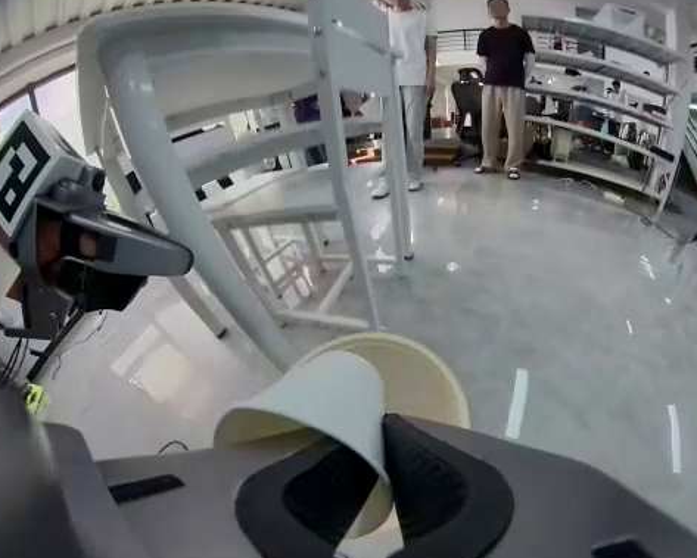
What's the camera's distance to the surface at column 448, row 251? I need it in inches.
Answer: 38.4 inches or so.
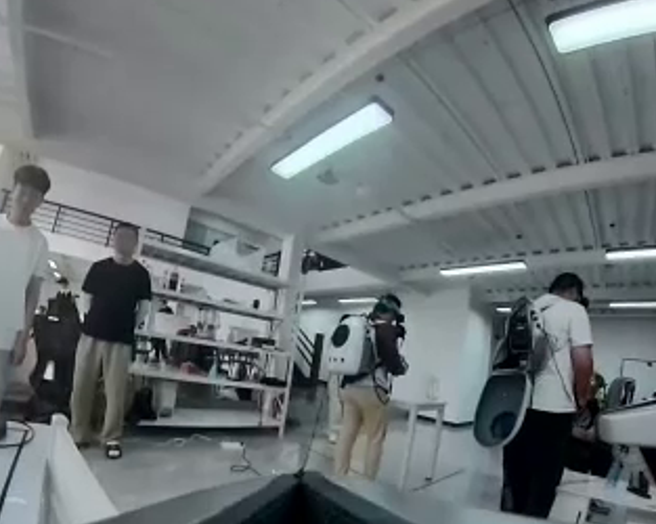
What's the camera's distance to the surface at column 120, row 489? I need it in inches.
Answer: 54.9 inches or so.
